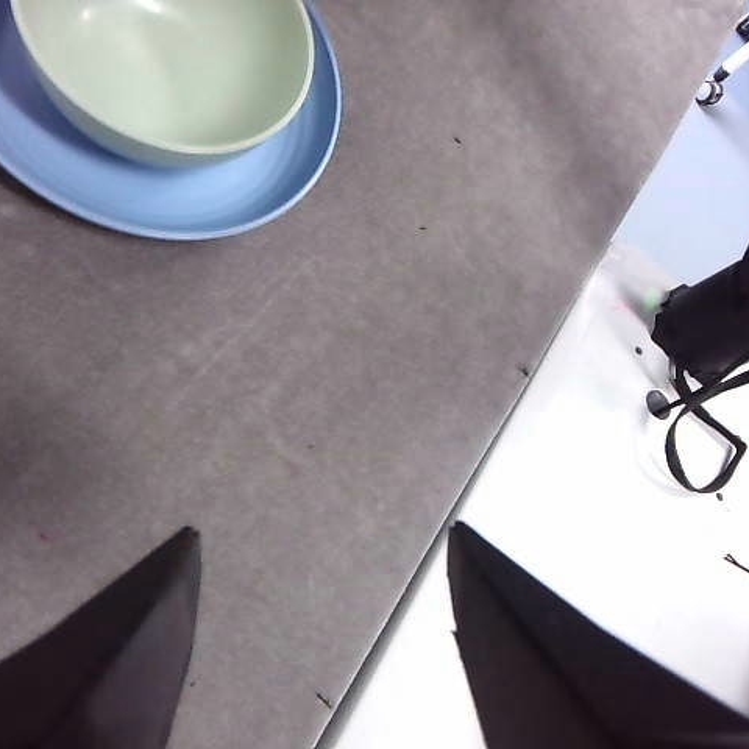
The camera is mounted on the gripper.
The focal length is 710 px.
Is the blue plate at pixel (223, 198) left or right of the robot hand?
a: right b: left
b
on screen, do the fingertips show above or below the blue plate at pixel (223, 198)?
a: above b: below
b
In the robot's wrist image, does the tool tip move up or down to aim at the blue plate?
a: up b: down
a
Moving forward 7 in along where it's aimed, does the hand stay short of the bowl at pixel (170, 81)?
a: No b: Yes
b
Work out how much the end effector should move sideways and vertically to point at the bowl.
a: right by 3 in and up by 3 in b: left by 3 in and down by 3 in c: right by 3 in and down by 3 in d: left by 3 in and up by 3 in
d
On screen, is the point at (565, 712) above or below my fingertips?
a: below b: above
a
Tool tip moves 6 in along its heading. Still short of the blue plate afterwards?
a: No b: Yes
b
